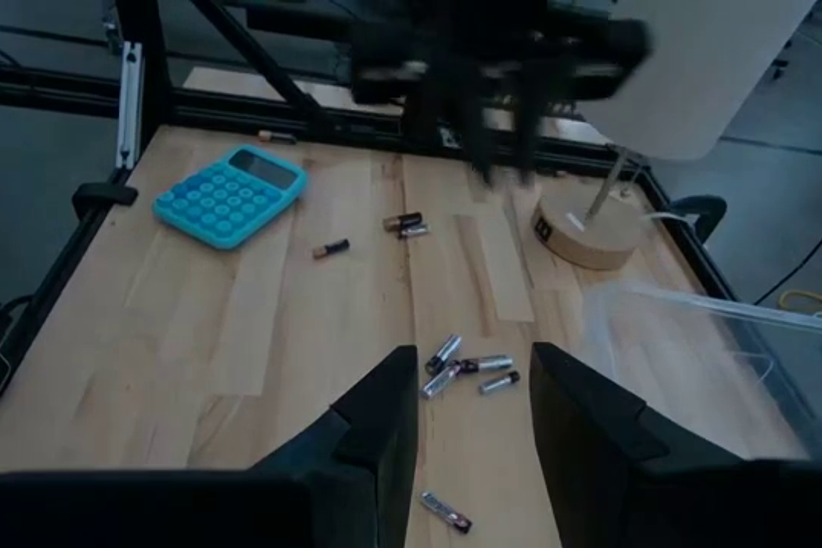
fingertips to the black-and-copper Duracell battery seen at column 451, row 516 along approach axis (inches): 7.6
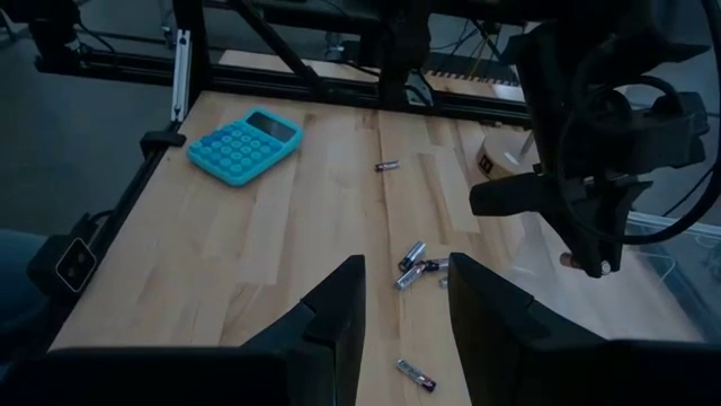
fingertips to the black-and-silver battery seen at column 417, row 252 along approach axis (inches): 12.7
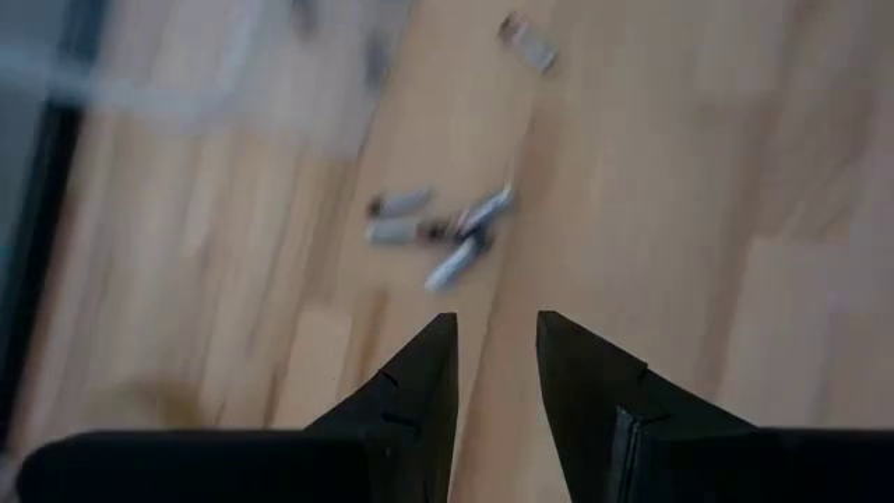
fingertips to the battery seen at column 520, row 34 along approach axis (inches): 9.2
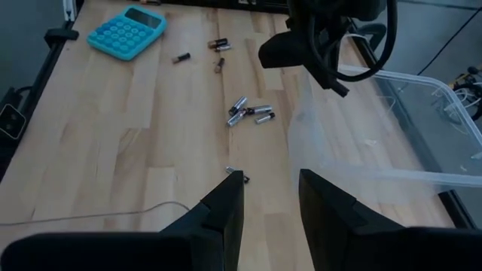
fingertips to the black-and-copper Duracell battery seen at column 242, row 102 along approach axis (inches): 15.3
